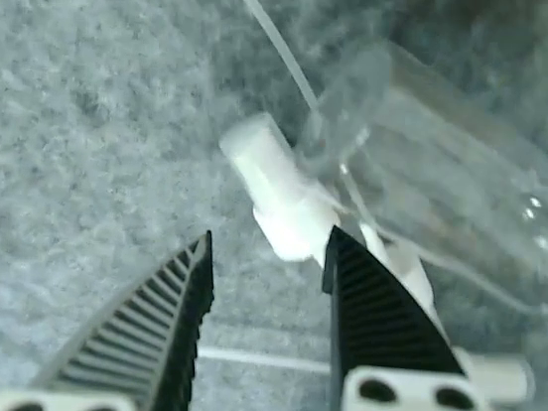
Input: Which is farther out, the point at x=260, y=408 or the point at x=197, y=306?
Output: The point at x=260, y=408 is deeper.
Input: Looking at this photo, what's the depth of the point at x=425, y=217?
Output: Estimated at 5.6 inches.
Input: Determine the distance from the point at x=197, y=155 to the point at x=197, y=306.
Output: Looks like 1.9 inches.
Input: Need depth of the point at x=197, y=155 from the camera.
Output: Approximately 5.4 inches.
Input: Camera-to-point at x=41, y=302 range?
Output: 6.3 inches, roughly.
